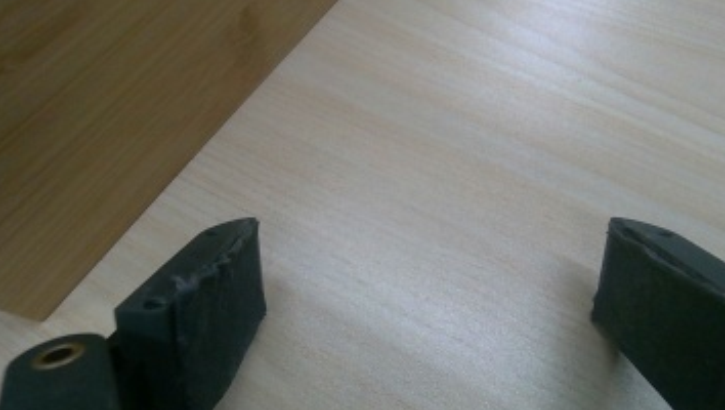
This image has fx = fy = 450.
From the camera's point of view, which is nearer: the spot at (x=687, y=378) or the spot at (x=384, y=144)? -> The spot at (x=687, y=378), it seems.
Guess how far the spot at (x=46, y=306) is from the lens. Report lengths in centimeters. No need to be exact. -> Roughly 10cm from the viewpoint.
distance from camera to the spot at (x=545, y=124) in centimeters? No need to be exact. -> Maybe 12cm.
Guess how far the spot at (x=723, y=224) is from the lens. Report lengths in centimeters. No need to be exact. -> Close to 11cm.
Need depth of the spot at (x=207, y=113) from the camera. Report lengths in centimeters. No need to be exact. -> The spot at (x=207, y=113) sits about 12cm away.
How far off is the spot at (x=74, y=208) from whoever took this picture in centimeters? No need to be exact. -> It's roughly 10cm from the lens.
